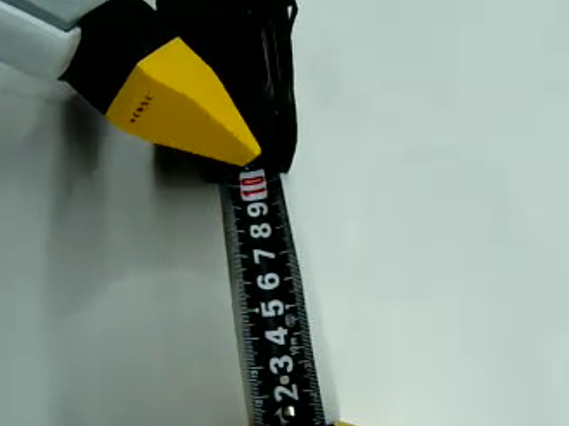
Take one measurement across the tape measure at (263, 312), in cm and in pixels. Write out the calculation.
Physical size ≈ 2.2 cm
Edges: (238, 317), (304, 306)
Size in pixels = sqrt((304 - 238)^2 + (317 - 306)^2) = 67 px
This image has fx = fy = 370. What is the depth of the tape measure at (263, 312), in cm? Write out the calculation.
Distance from the camera = focal length * physical size / size in pixels = 370 * 2.2 / 67 = 12.1 cm
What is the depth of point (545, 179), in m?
0.16
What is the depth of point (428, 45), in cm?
18.2
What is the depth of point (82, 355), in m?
0.13
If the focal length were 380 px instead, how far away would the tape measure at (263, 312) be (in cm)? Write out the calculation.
Distance from the camera = focal length * physical size / size in pixels = 380 * 2.2 / 67 = 12.5 cm
